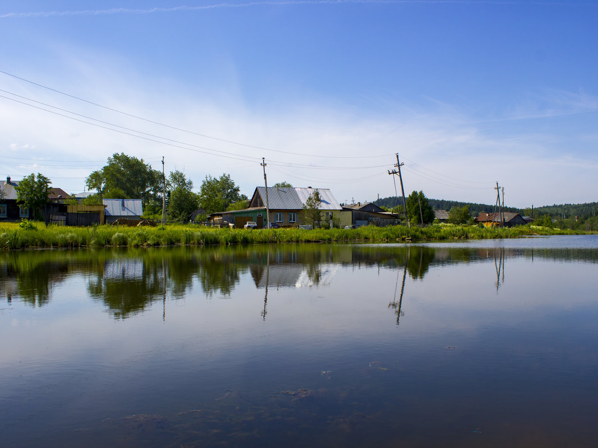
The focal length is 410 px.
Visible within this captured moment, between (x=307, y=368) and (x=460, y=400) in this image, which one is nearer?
(x=460, y=400)

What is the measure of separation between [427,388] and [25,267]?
695 inches

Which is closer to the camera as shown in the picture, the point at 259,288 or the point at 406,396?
the point at 406,396

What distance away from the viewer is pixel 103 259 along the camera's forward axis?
2115 cm

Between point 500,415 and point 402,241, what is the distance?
3892cm

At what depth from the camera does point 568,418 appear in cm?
412

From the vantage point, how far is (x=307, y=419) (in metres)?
4.15

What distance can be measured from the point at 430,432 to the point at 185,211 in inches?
2921

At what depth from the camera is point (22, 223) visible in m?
31.9

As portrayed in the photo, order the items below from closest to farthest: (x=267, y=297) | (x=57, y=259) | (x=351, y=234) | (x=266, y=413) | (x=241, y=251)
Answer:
1. (x=266, y=413)
2. (x=267, y=297)
3. (x=57, y=259)
4. (x=241, y=251)
5. (x=351, y=234)

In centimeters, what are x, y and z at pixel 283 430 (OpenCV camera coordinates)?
(-15, 201, 396)

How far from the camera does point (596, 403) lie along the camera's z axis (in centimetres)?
443

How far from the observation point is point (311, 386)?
16.3 ft

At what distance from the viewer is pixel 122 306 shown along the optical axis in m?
9.62

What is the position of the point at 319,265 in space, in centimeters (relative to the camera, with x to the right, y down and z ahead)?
(94, 188, 1848)

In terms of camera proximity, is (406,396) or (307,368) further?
(307,368)

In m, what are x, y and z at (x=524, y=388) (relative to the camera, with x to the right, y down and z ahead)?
(2.70, 1.98, 4.81)

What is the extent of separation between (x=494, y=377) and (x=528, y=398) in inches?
24.3

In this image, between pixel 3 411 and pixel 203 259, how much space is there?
16299 millimetres

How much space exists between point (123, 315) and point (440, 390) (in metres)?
6.70

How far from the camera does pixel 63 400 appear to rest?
4777 millimetres

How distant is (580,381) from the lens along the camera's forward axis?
5023mm

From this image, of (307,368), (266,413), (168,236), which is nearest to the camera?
(266,413)
